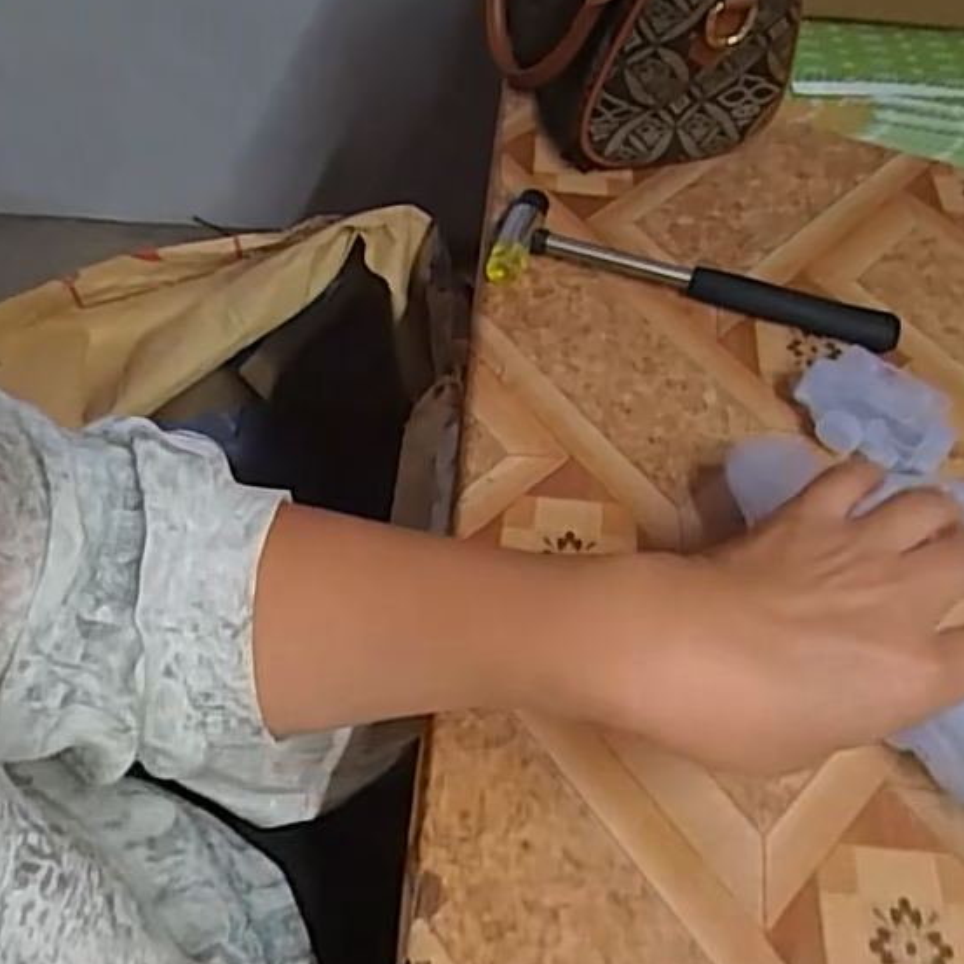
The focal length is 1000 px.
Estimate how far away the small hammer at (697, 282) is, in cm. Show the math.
Edge pixels: (490, 243), (898, 319)
Actual size parallel to the image plane ≈ 21.6 cm
Size in the image = √((898 − 490)² + (319 − 243)²) = 415 px
Distance = focal length × actual size / size in the image = 1000 × 21.6 / 415 = 52.0 cm
